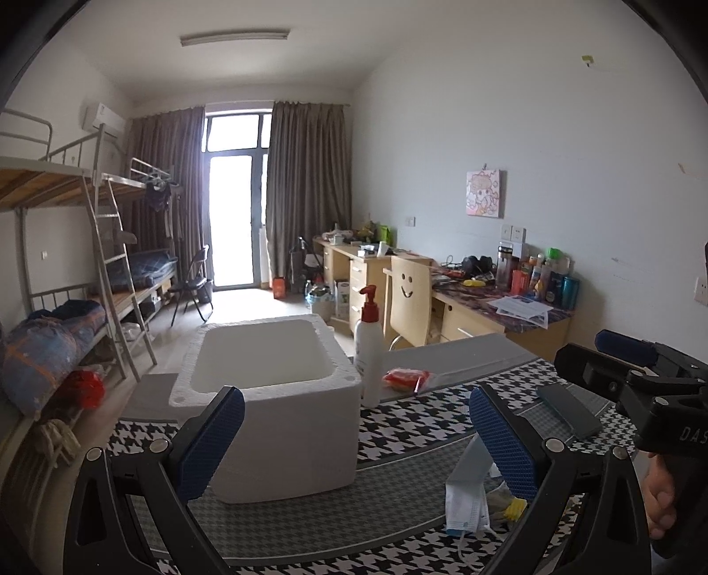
[request] Where along the depth axis is the spot at <293, 240>, counting from the camera?
[A] 8.3 feet
[B] 11.8 feet
[reply] B
[request] Where along the depth axis is the spot at <326, 249>, counting from the camera?
[A] 53.3 feet
[B] 30.2 feet
[C] 9.7 feet
[D] 17.1 feet
[reply] C
[request] Where along the depth axis is the spot at <479, 345>, counting from the camera?
[A] 2.1 feet
[B] 1.0 feet
[C] 9.2 feet
[D] 4.4 feet
[reply] A
[request] Where along the depth axis is the spot at <544, 399>, counting from the camera?
[A] 0.3 feet
[B] 0.1 feet
[C] 0.6 feet
[D] 1.3 feet
[reply] D
[request] Where along the depth axis is the spot at <332, 316>, counting from the camera?
[A] 9.0 feet
[B] 17.9 feet
[C] 4.6 feet
[D] 35.5 feet
[reply] A
[request] Where along the depth axis is the spot at <293, 341>, counting from the camera?
[A] 1.2 feet
[B] 0.7 feet
[reply] A
[request] camera to the spot at <157, 174> distance pls
[A] 38.3 feet
[B] 7.0 feet
[C] 12.3 feet
[D] 21.7 feet
[reply] B
